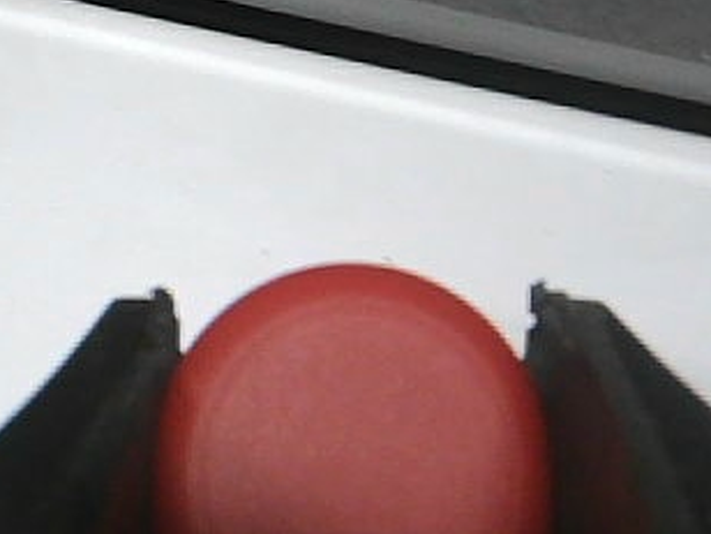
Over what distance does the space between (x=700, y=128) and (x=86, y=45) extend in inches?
9.62

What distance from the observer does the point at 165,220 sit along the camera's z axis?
0.408 meters

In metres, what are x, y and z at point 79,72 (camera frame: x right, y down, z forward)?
(-0.105, -0.073, 0.424)

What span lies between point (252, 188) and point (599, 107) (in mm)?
145

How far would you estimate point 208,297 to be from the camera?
401 mm

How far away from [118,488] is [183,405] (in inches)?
0.53

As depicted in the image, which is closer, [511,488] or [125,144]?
[511,488]

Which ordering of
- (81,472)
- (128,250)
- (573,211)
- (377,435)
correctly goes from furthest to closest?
(573,211) > (128,250) > (377,435) > (81,472)

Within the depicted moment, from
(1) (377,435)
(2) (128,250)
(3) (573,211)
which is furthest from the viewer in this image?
(3) (573,211)

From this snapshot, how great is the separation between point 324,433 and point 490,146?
338mm

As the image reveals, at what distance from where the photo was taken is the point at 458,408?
108 mm

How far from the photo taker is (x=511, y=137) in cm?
43.7

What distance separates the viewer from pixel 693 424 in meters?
0.093

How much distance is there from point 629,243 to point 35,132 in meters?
0.224

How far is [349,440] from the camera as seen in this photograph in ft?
0.348

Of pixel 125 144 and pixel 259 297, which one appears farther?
pixel 125 144

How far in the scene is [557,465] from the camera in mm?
113

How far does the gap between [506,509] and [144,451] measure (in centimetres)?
3.3

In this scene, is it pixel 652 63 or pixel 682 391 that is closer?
pixel 682 391

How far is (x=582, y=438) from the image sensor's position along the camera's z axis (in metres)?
0.104

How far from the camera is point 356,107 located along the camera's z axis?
1.420 feet

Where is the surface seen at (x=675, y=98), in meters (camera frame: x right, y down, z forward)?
(0.126, -0.066, 0.443)

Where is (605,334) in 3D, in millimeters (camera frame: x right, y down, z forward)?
(23, 6, 108)
